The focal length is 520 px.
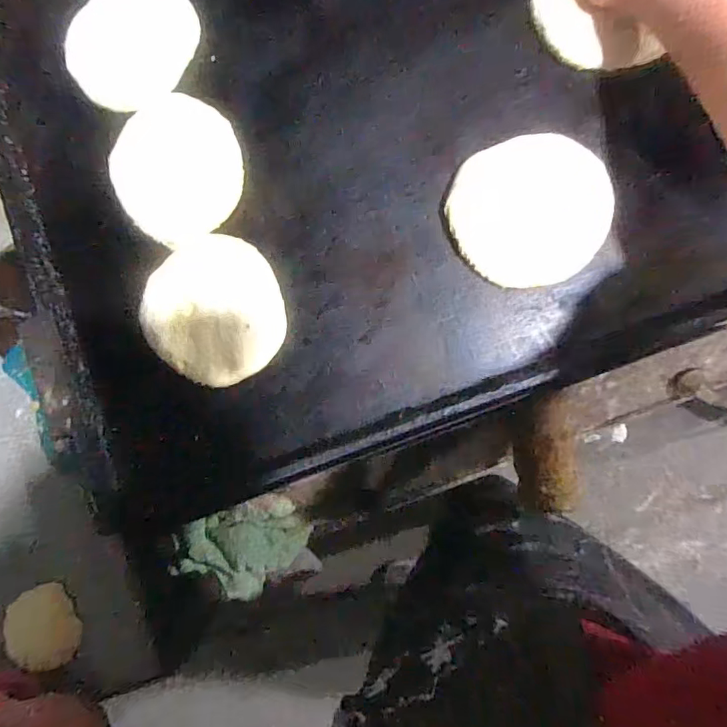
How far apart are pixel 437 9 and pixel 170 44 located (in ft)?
0.789

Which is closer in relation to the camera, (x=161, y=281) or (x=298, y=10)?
(x=161, y=281)

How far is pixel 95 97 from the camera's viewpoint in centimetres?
40.1

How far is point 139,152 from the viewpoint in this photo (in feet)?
1.333

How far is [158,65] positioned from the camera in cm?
42.0

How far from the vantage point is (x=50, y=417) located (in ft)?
1.243

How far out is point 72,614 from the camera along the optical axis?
423 mm

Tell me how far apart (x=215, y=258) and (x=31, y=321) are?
5.97 inches

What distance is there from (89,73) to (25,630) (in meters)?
0.457

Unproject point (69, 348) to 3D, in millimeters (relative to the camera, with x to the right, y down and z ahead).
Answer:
(-242, -14, 394)

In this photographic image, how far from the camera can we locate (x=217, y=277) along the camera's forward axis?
0.412 meters

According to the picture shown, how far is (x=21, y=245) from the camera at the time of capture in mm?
390

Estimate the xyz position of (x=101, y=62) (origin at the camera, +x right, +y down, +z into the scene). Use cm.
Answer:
(-23.1, -26.1, 40.5)

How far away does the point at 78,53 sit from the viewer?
0.399 meters

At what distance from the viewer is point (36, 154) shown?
1.332 ft

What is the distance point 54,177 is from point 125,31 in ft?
0.466

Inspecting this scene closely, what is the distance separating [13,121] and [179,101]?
5.49 inches

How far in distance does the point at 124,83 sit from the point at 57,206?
121 mm

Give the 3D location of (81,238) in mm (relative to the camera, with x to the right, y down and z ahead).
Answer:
(-256, -112, 426)

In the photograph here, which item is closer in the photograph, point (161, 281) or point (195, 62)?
point (161, 281)
